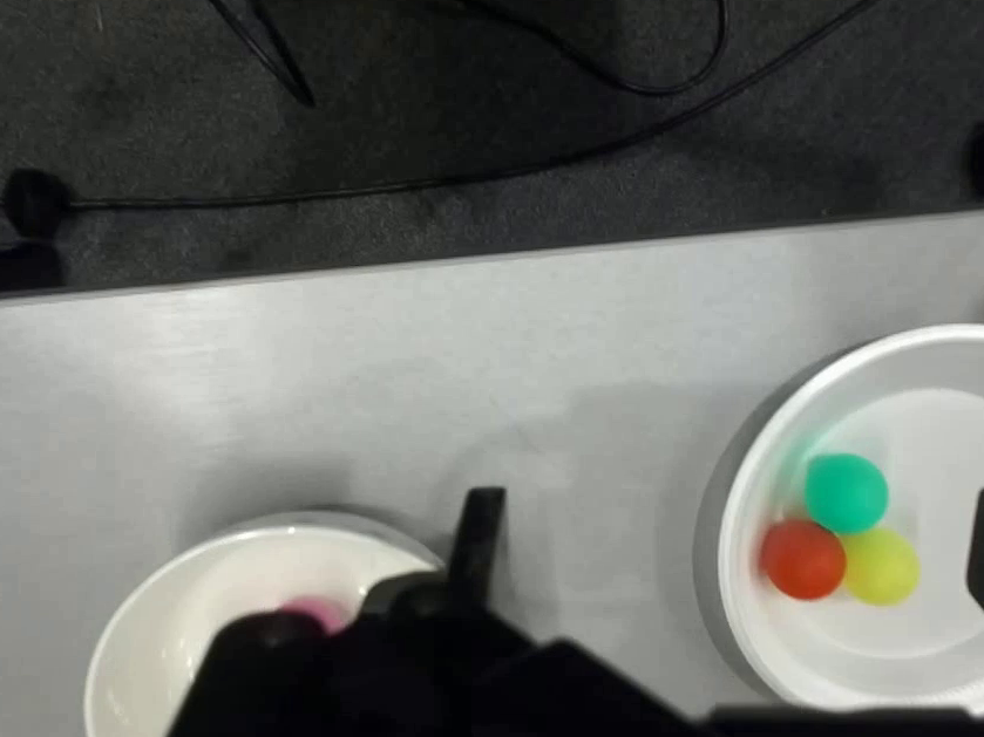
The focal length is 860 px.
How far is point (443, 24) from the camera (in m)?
1.04
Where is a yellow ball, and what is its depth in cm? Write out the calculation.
Position in the image: (880, 581)
Opposite edges: (877, 527), (884, 604)
Span in the image = sqrt((884 - 877)^2 + (604 - 527)^2) = 77 px
True span ≈ 3.8 cm
Distance = focal length * true span / span in the image = 860 * 3.8 / 77 = 42.4 cm
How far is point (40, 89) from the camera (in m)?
1.01
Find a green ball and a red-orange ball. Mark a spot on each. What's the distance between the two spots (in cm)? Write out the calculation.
Green ball: at (843, 482), depth ≈ 42.2 cm
Red-orange ball: at (802, 558), depth ≈ 41.5 cm
Gap in the image plane ≈ 4.2 cm
Depth gap = 42.2 - 41.5 = 0.7 cm
Total distance = sqrt(gap in the image plane^2 + depth gap^2) = sqrt(4.2^2 + 0.7^2) = 4.3 cm
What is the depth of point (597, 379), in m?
0.42
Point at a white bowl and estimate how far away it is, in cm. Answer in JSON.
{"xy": [291, 554], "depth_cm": 40.9}
